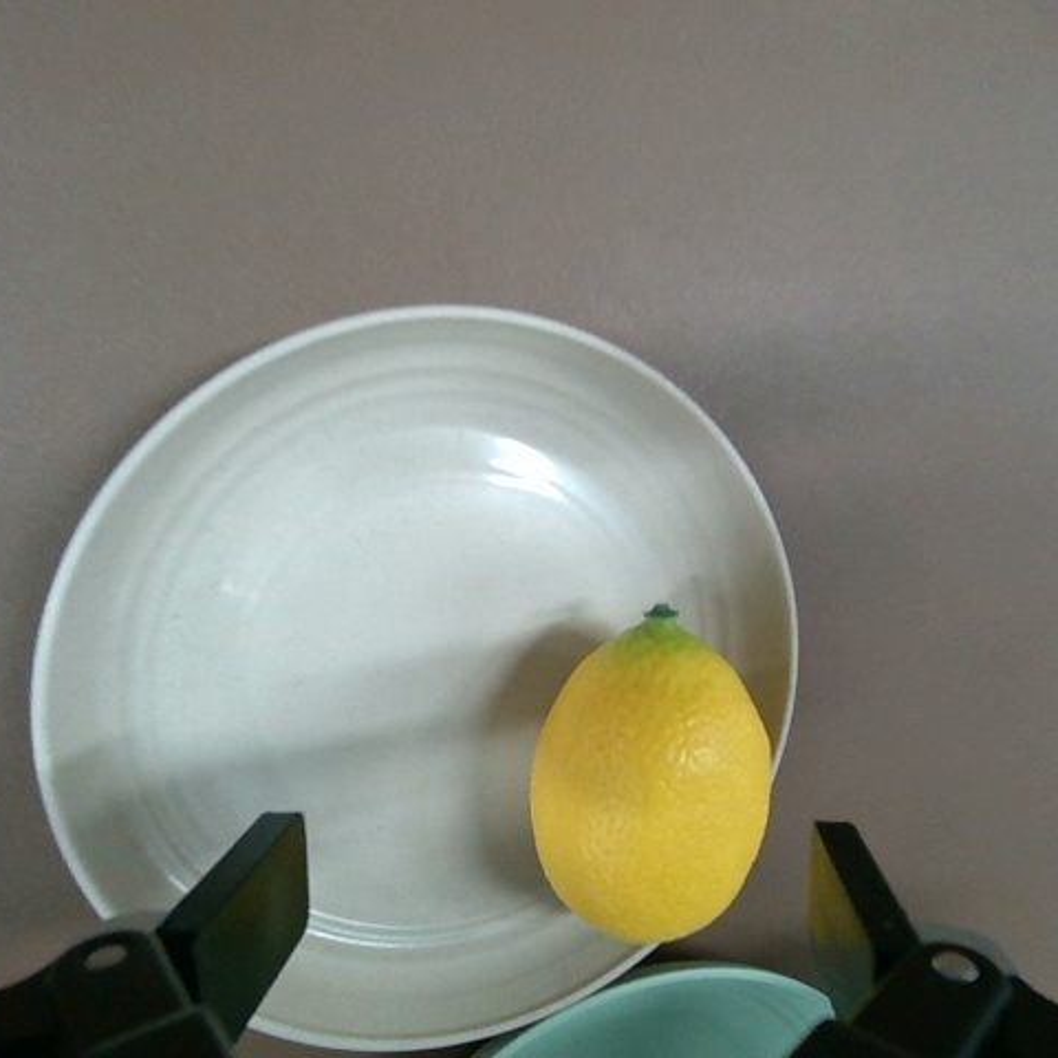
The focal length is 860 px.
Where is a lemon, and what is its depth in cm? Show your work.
Position in the image: (651, 776)
Endpoints: (555, 893), (744, 686)
Size in the image = √((744 - 555)² + (893 - 686)²) = 280 px
True size ≈ 7.2 cm
Depth = focal length · true size / size in the image = 860 · 7.2 / 280 = 22.1 cm
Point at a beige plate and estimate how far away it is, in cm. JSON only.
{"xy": [318, 640], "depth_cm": 22.5}
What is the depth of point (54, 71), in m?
0.195
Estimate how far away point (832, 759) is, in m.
0.295
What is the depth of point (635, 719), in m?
0.207
